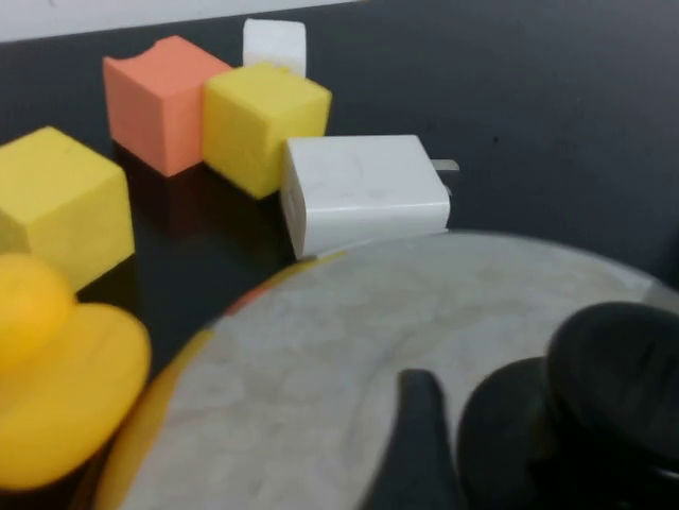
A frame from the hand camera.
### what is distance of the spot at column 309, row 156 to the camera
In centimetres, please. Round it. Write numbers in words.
twenty-seven centimetres

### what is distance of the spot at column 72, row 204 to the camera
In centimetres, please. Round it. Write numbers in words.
twenty-two centimetres

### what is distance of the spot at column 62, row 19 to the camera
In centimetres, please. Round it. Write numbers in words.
thirty-seven centimetres

